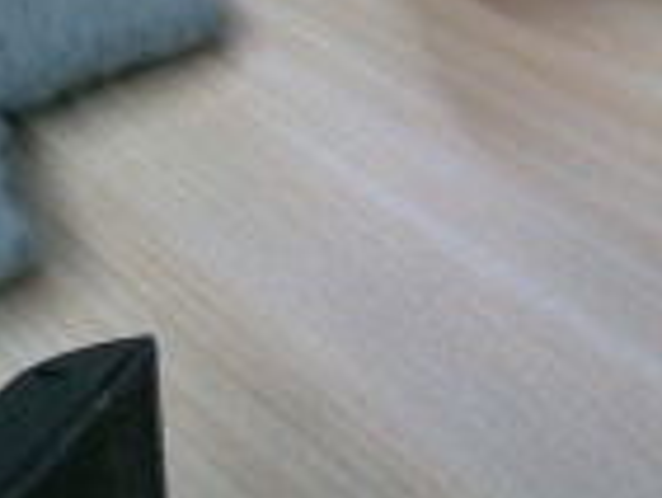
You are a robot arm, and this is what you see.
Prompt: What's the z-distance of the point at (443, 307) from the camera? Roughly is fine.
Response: 13 centimeters

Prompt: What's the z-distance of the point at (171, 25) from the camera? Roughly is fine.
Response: 16 centimeters

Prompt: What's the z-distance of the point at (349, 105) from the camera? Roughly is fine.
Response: 15 centimeters

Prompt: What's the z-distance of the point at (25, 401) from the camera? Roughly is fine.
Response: 8 centimeters

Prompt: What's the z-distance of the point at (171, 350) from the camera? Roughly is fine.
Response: 14 centimeters

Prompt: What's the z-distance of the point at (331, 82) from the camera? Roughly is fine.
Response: 15 centimeters

